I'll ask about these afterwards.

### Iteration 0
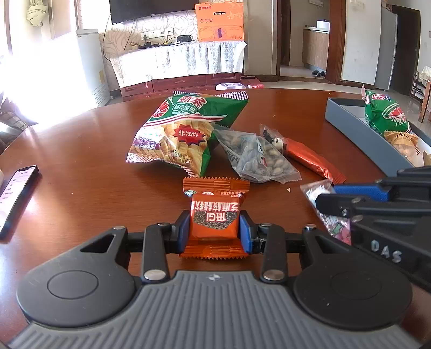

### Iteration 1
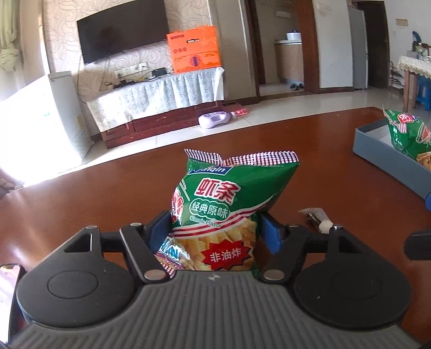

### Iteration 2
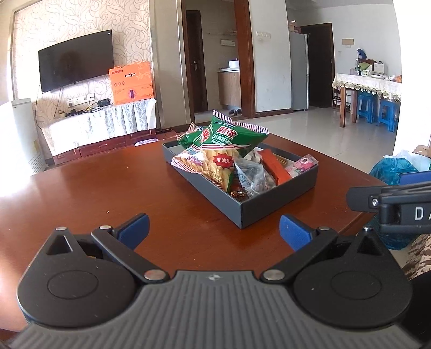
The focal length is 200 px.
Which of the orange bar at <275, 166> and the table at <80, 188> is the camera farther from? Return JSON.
{"result": "table"}
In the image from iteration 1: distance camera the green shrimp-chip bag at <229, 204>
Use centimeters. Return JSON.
{"result_cm": 11.5}
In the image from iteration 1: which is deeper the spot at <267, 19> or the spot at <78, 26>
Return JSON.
{"result": "spot at <267, 19>"}
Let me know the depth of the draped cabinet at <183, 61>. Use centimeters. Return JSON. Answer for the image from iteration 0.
{"result_cm": 159.3}
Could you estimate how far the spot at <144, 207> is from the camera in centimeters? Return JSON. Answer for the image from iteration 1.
{"result_cm": 24.4}
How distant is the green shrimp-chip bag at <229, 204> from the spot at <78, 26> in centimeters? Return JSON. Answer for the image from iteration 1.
{"result_cm": 231.0}
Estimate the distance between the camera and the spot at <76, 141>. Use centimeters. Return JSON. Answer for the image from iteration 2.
{"result_cm": 163.0}
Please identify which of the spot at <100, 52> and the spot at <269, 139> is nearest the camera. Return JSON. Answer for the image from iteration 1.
{"result": "spot at <269, 139>"}
